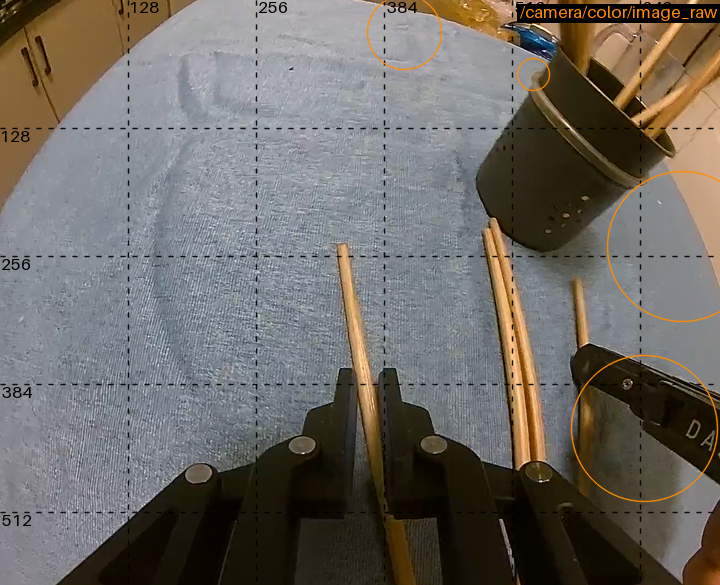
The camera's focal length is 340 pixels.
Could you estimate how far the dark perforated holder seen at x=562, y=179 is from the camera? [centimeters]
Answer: 13.4 centimeters
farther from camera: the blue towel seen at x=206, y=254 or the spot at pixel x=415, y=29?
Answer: The spot at pixel x=415, y=29
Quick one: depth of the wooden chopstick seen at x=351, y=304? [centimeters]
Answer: 14.3 centimeters
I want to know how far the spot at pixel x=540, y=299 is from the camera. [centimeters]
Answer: 16.7 centimeters
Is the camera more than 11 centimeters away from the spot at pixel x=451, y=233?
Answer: Yes
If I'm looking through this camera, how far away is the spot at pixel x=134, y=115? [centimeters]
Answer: 17.4 centimeters
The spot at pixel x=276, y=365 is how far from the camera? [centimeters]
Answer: 12.9 centimeters
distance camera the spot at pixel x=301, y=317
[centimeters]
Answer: 13.9 centimeters
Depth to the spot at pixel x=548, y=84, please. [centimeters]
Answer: 11.4 centimeters
